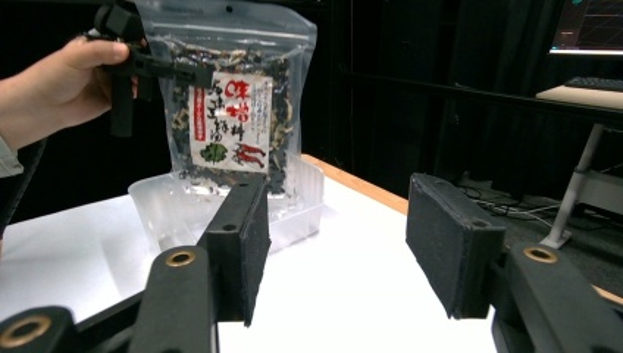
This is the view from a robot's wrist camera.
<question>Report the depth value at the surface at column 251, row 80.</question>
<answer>0.37 m</answer>
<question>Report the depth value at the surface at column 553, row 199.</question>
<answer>1.92 m</answer>
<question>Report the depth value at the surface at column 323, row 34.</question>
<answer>1.48 m</answer>
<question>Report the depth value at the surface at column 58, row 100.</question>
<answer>0.36 m</answer>
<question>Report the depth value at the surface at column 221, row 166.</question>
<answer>0.41 m</answer>
